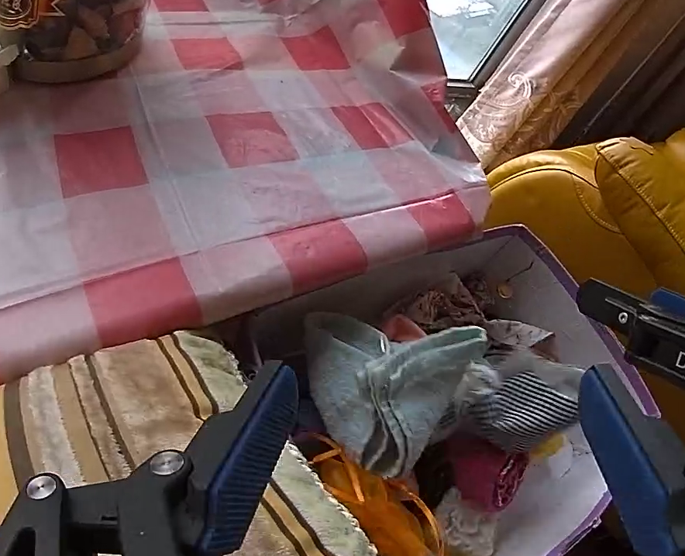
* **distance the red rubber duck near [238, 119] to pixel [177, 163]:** No red rubber duck in view.
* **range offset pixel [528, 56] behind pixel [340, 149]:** 29.1 inches.
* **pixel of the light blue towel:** [398, 390]
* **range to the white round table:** Not in the image.
